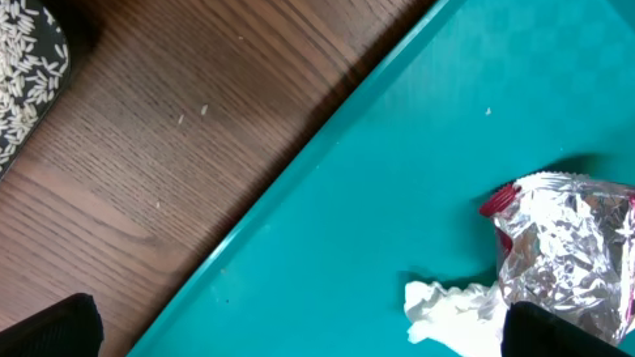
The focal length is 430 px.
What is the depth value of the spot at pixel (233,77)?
Roughly 0.219 meters from the viewpoint.
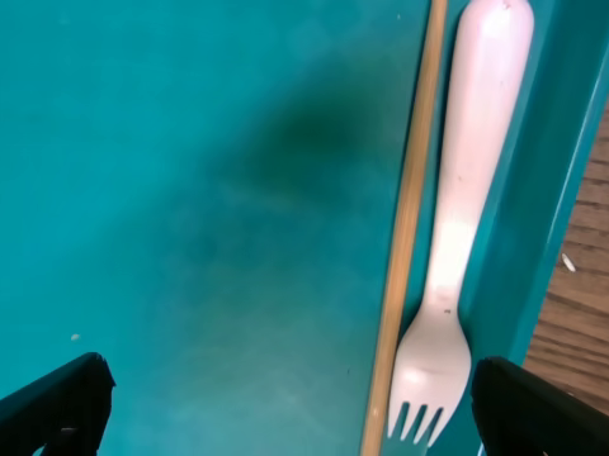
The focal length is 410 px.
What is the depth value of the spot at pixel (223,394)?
Roughly 0.168 meters from the viewpoint.
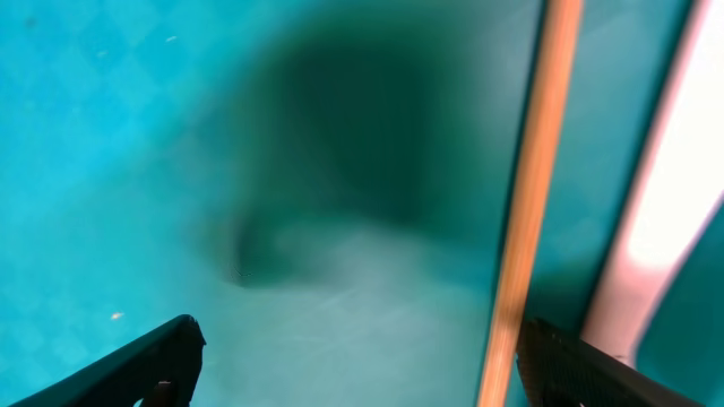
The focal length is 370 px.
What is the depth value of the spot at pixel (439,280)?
Roughly 0.101 meters from the viewpoint.
